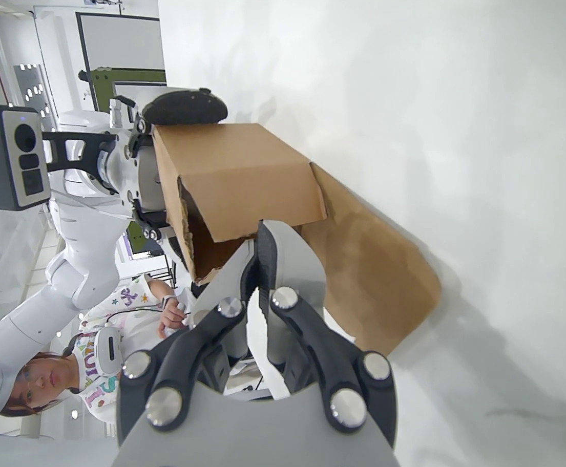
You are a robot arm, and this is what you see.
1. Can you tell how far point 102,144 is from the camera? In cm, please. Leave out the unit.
22.6
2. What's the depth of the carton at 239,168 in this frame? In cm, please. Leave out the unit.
13.2
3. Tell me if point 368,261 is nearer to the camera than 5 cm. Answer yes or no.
no
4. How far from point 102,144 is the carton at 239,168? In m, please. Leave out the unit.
0.188
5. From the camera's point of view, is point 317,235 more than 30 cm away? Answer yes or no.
no
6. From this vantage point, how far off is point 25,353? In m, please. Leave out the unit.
0.397
